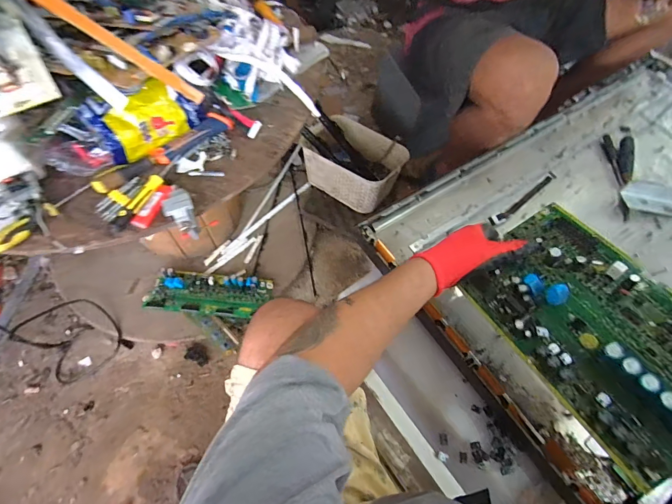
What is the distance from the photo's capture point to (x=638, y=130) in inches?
31.37

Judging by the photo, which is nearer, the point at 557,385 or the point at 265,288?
the point at 557,385

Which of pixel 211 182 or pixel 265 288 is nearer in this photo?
pixel 211 182

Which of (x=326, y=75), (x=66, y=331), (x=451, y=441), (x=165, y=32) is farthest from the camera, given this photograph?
(x=326, y=75)

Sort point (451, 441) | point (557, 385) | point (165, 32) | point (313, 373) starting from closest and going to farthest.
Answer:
1. point (313, 373)
2. point (557, 385)
3. point (165, 32)
4. point (451, 441)

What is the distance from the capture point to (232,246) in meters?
0.981

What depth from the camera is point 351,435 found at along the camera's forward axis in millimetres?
406

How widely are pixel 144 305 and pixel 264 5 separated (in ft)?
2.377

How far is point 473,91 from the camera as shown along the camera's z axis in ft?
2.217

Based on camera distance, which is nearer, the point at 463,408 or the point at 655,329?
the point at 655,329

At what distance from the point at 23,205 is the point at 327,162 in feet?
2.232

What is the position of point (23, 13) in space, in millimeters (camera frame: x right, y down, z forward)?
(-347, -265, 392)

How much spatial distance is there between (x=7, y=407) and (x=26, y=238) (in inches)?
24.16

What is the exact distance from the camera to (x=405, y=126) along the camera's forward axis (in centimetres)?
107.7

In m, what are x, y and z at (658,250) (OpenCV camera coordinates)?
(0.626, -0.003, 0.686)

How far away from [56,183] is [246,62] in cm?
32.3

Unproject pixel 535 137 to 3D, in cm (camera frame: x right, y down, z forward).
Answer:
(44.1, -25.3, 78.1)

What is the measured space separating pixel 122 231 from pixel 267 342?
0.248 metres

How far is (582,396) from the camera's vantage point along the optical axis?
15.21 inches

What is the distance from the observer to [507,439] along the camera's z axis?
0.535m

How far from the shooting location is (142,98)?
48.4 cm

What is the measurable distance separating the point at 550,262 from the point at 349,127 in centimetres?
75.6

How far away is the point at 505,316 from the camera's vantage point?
1.459 feet
